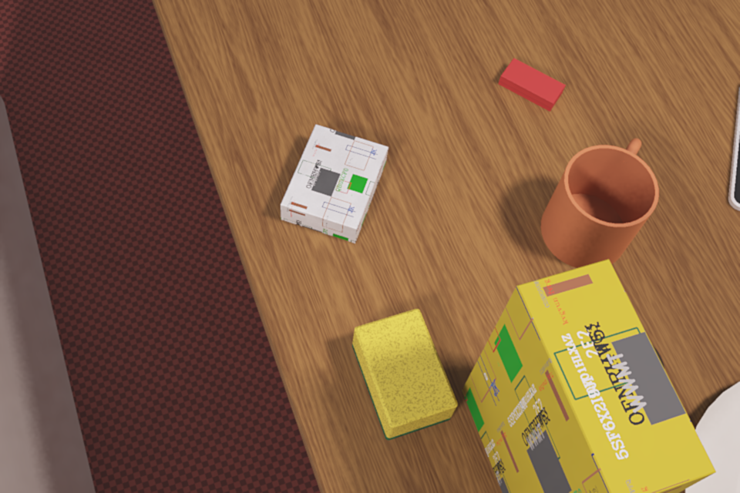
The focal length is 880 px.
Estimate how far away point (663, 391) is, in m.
0.51
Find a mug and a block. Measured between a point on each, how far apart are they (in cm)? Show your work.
Mug: pixel (604, 197), depth ~ 79.8 cm
Block: pixel (531, 84), depth ~ 84.5 cm
Offset across the image ~ 12.5 cm
Depth offset = 84.5 - 79.8 = 4.7 cm
Total distance = sqrt(offset across the image**2 + depth offset**2) = sqrt(12.5**2 + 4.7**2) = 13.4 cm
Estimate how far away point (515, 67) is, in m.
0.85
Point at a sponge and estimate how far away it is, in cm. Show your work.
Location: (403, 373)
Edge pixels: (384, 318), (424, 427)
Span in pixels = sqrt((424 - 384)**2 + (427 - 318)**2) = 116 px
True span ~ 9.0 cm
Depth = focal length * true span / span in pixels = 880 * 9.0 / 116 = 68.3 cm
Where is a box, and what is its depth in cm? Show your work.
Location: (334, 183)
Edge pixels: (316, 229), (351, 135)
Span in pixels = sqrt((351 - 316)**2 + (229 - 135)**2) = 100 px
True span ~ 9.2 cm
Depth = focal length * true span / span in pixels = 880 * 9.2 / 100 = 81.0 cm
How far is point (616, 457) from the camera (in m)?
0.49
